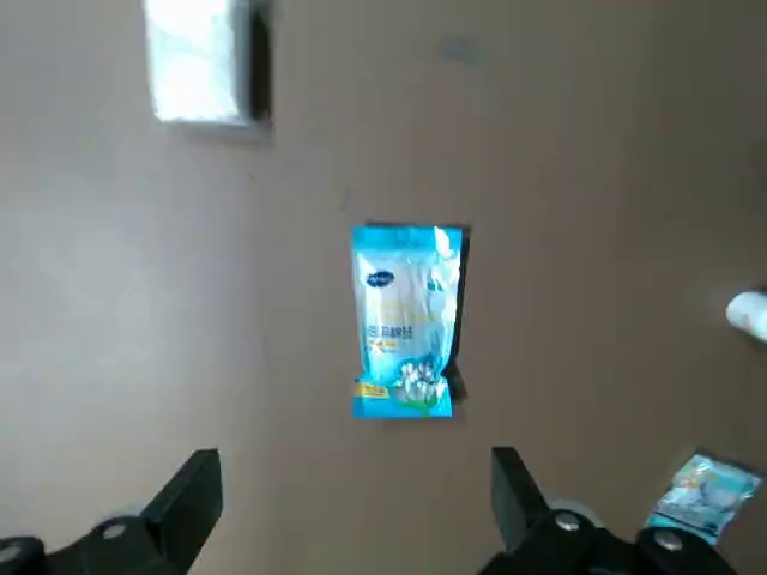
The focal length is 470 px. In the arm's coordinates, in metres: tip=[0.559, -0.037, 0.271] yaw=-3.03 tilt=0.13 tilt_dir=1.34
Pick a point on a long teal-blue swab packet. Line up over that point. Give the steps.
Long teal-blue swab packet: at (405, 266)
Where the gripper would land: (388, 282)
Error right in the image ≈ 0.015 m
Error up in the image ≈ 0.013 m
Image right, in the arm's axes = (cos(yaw), sin(yaw)) = (cos(-3.03), sin(-3.03)) = (-0.994, -0.111)
Image up, in the arm's axes = (-sin(yaw), cos(yaw)) = (0.111, -0.994)
Move = error right * image right + error up * image up = 0.015 * (-0.994, -0.111) + 0.013 * (0.111, -0.994) = (-0.013, -0.015) m
New position = tip + move = (0.559, -0.037) + (-0.013, -0.015) = (0.546, -0.052) m
Distance to move = sqrt((-0.013)^2 + (-0.015)^2) = 0.01985 m
Already lined up (within 0.02 m)? 0.01985 < 0.02, so yes
